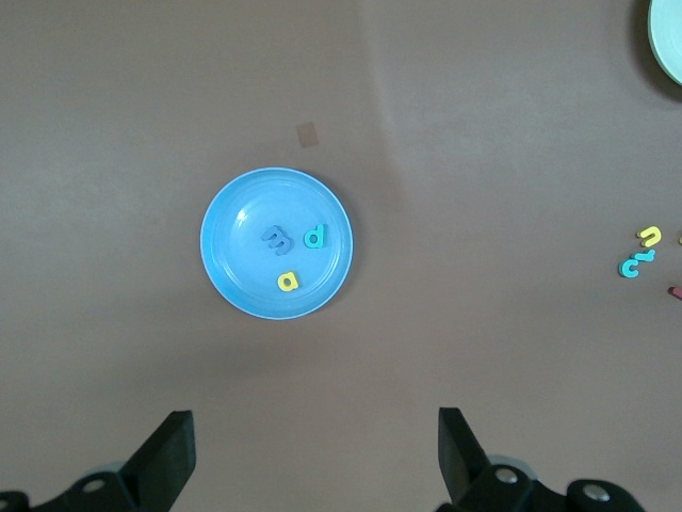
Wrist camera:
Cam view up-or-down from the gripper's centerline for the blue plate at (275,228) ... up
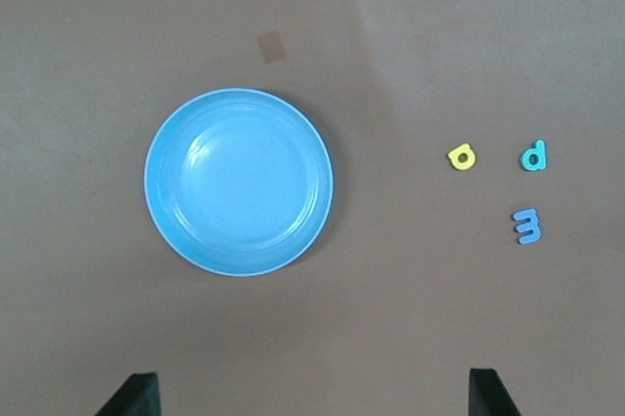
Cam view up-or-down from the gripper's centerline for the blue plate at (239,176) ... up
